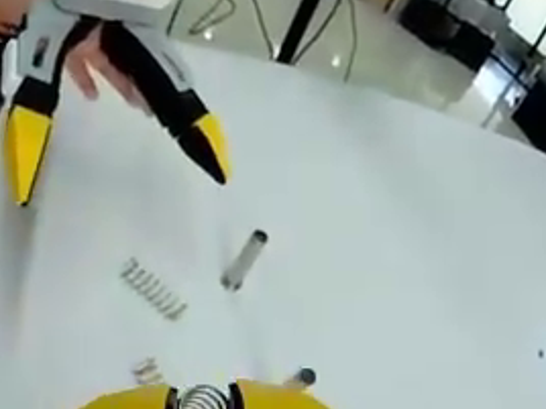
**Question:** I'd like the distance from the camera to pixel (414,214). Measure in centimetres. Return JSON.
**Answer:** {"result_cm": 49.9}

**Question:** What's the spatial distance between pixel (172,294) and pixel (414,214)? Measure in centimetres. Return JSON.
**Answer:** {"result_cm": 32.1}

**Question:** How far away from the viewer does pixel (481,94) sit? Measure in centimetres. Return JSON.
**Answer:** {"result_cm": 439.2}

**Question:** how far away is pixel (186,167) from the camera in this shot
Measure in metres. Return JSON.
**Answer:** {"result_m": 0.391}

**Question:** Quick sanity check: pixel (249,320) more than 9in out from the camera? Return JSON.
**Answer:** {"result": true}

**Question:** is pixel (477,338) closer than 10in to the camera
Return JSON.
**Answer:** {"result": false}

